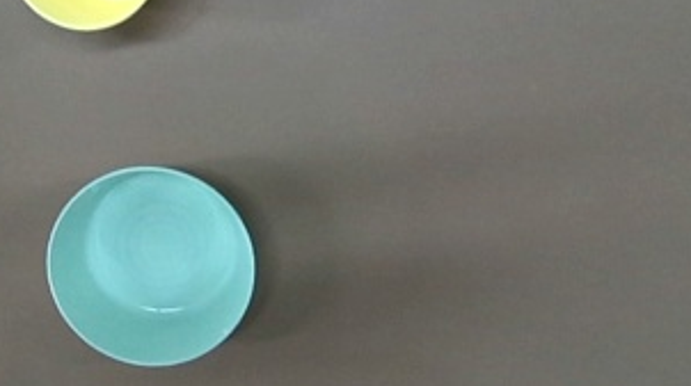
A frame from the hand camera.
Query: What does the bowl at (152, 256) measure across?
Result: approx. 12.3 cm
